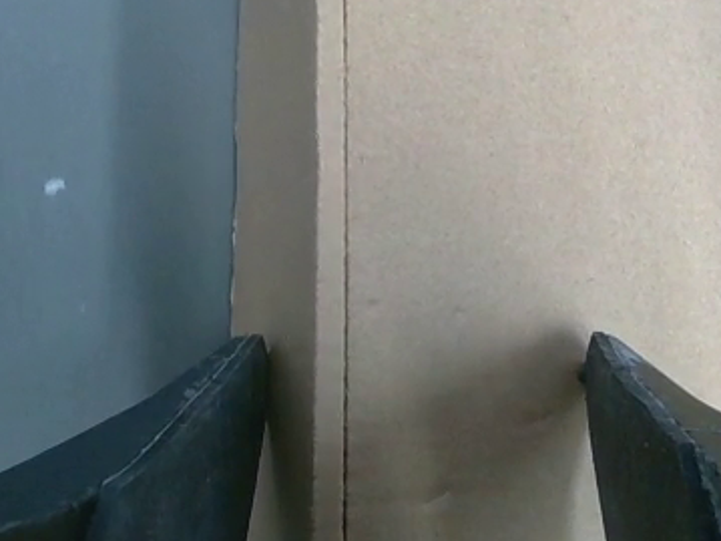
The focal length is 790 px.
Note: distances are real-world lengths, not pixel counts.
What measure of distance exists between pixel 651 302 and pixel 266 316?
75 millimetres

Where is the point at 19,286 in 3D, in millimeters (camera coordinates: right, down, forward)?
(-71, 3, 168)

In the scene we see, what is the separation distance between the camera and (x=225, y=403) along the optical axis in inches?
4.79

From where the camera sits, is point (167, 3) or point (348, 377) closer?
point (348, 377)

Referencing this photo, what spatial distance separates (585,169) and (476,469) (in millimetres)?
60

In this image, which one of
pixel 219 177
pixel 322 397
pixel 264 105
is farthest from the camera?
pixel 219 177

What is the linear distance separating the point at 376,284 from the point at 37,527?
0.232ft

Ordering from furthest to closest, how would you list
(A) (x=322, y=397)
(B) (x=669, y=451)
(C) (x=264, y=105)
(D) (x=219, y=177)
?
(D) (x=219, y=177) → (C) (x=264, y=105) → (A) (x=322, y=397) → (B) (x=669, y=451)

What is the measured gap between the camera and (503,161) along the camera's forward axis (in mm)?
141

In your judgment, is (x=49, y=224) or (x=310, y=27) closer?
(x=310, y=27)

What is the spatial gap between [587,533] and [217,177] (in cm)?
11.2

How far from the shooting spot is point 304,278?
0.430 feet

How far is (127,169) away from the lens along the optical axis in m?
0.179

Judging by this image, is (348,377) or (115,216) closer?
(348,377)

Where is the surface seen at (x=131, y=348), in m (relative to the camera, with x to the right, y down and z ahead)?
(-0.049, 0.017, 0.175)

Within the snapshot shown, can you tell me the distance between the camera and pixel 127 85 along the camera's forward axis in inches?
7.15

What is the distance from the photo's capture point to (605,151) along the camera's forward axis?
15.0 cm

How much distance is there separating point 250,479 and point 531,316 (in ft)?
0.185

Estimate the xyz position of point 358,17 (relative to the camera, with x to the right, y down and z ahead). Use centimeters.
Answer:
(0.0, -4.4, 13.5)

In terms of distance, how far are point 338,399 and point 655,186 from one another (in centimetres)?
7.9

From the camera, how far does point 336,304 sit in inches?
4.94

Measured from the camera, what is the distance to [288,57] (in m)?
0.148

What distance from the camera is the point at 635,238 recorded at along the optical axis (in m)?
0.150
